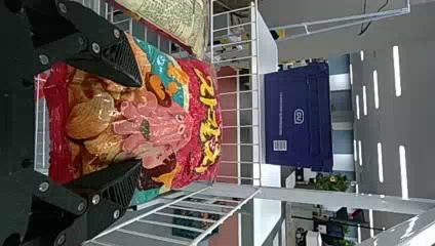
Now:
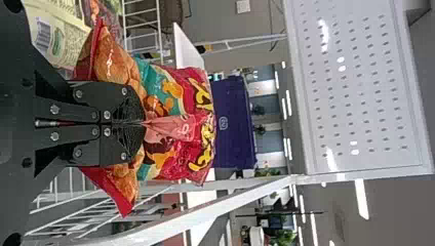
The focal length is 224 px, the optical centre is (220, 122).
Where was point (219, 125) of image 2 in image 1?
[292, 119]
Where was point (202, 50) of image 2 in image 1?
[276, 37]
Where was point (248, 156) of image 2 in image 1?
[329, 156]
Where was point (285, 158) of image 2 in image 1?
[354, 162]
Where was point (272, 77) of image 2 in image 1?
[346, 71]
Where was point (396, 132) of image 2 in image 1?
out of view
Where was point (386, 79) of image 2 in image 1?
out of view
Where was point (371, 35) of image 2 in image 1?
out of view
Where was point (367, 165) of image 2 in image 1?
out of view
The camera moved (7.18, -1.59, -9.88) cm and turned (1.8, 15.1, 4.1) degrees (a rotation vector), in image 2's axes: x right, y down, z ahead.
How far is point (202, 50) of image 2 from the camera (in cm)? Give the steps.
In image 1: (276, 37)
Lens distortion: small
Corrected for the turn = (276, 37) rotated by (-1.8, -15.1, -4.1) degrees = (210, 46)
Parallax in x = 210 - 202 = 8 px, too small to triangulate
Depth by eye ~ 225.3 cm
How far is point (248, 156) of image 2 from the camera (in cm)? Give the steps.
In image 1: (329, 156)
Lens distortion: small
Corrected for the turn = (329, 156) rotated by (-1.8, -15.1, -4.1) degrees = (265, 155)
Parallax in x = 265 - 248 = 17 px
Pixels from centre = 265 - 220 = 45 px
Depth = (focal length * move right - pixels from centre * move ahead) / parallax = (224 * 7.18 - 45 * (-9.88)) / 17 = (1608.32 - (-444.6)) / 17 = 2052.92 / 17 = 120.8 cm
